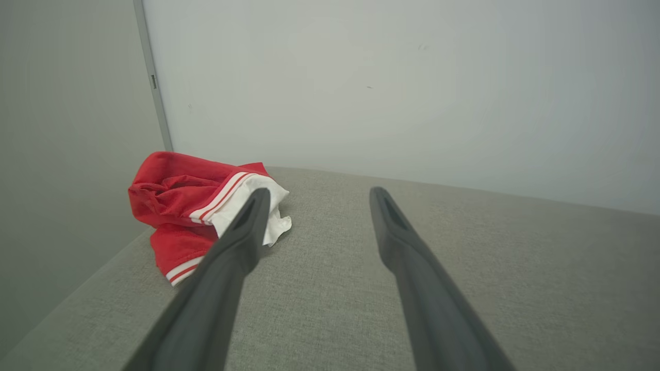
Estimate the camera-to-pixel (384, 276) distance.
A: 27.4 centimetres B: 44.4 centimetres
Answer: A
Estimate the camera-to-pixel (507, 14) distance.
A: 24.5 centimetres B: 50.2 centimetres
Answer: B
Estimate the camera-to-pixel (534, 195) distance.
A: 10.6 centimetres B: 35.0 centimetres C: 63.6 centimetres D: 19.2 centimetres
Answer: C
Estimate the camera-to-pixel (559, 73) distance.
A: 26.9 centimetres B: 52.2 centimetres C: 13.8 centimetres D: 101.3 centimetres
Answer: B
